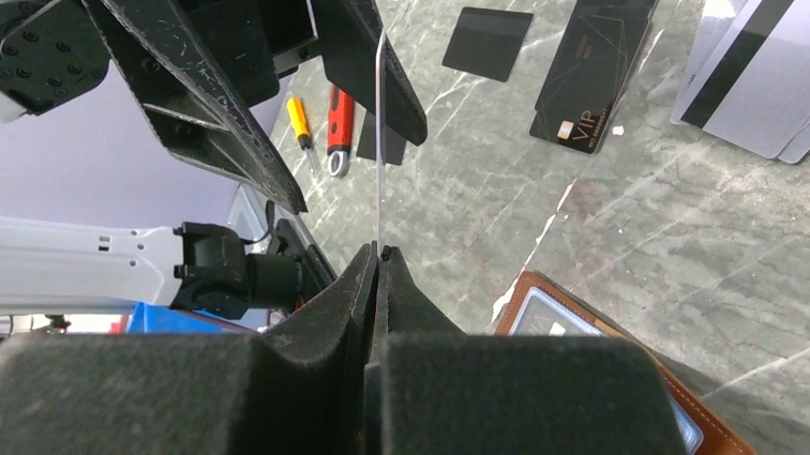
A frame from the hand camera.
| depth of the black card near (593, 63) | 29.5 cm |
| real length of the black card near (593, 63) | 8.5 cm |
